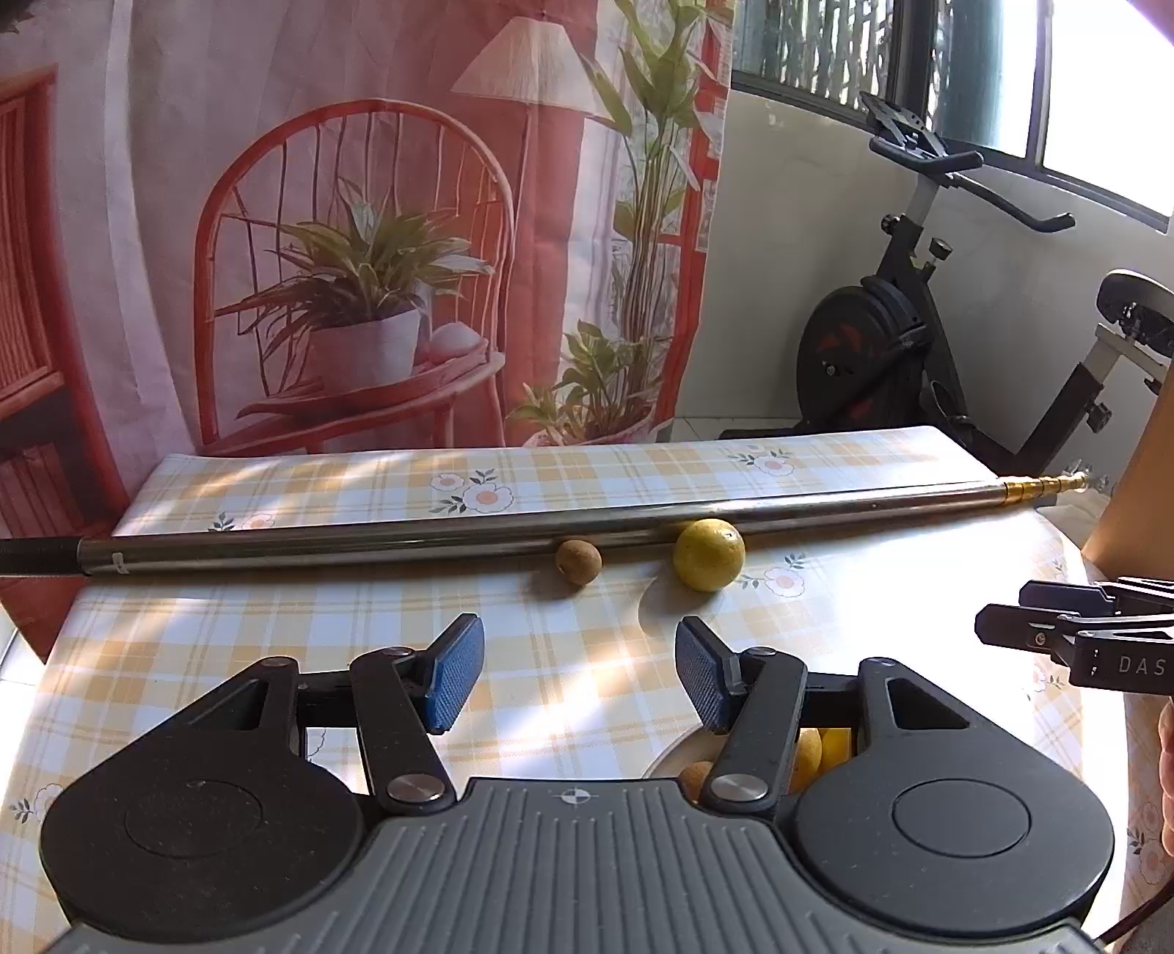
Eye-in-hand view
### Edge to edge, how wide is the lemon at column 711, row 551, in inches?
1.8 in

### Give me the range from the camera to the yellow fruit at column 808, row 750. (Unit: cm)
20.8 cm

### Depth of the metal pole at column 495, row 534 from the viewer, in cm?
34.7 cm

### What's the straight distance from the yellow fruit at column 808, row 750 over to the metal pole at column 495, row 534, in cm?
22.5 cm

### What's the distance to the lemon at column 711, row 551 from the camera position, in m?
0.335 m

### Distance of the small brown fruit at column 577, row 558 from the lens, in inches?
13.2 in

